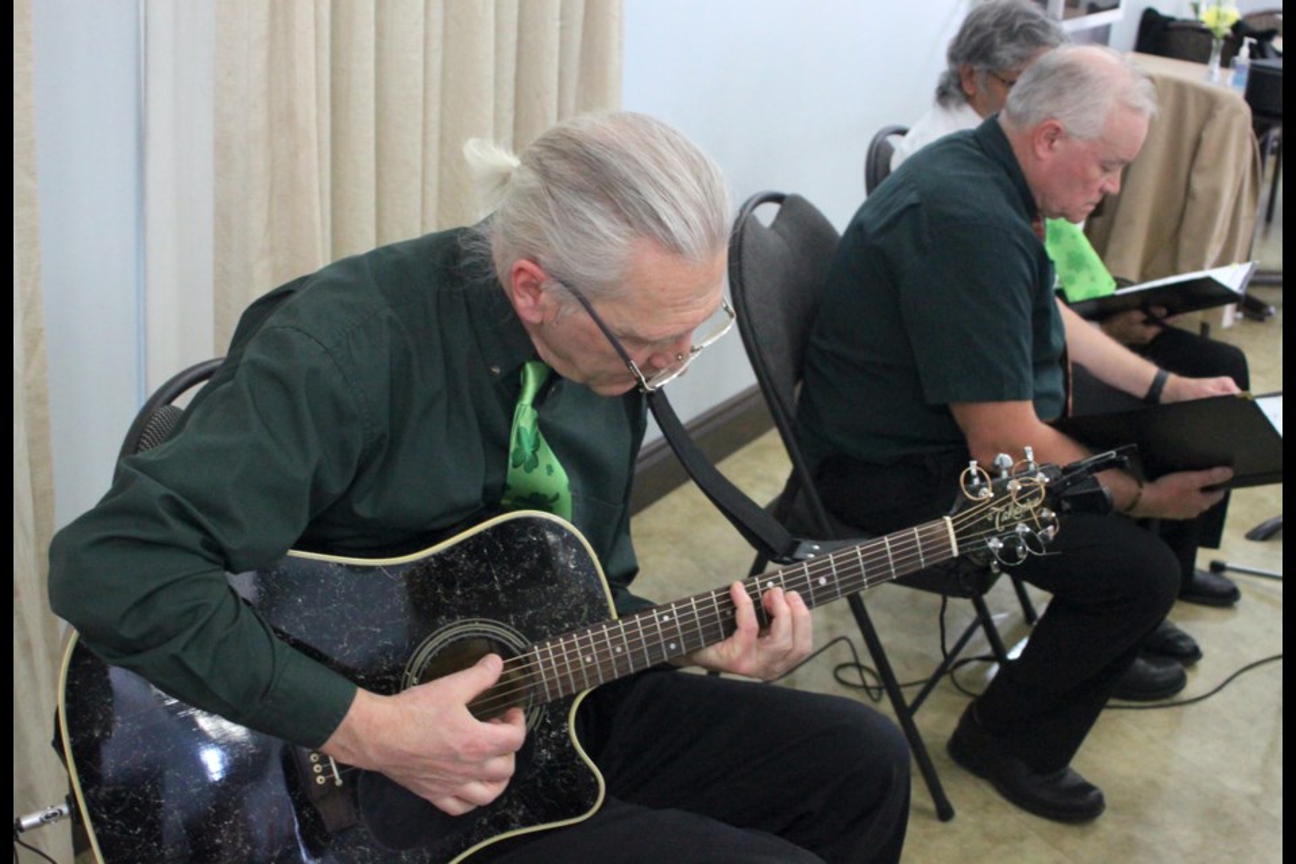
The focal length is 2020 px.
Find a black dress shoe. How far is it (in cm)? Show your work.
Location: (1023, 778)
Edges: (951, 736), (1096, 817)
Apparent span = √((1096 - 951)² + (817 - 736)²) = 166 px
Actual span ≈ 27.3 cm
Depth = focal length × actual span / apparent span = 2020 × 27.3 / 166 = 332.2 cm
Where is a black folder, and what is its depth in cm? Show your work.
Location: (1194, 436)
Edges: (1056, 425), (1280, 442)
Apparent span = √((1280 - 1056)² + (442 - 425)²) = 225 px
Actual span ≈ 33.6 cm
Depth = focal length × actual span / apparent span = 2020 × 33.6 / 225 = 301.7 cm
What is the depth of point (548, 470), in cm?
249.8
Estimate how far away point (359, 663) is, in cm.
239.2
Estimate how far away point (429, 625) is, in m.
2.424
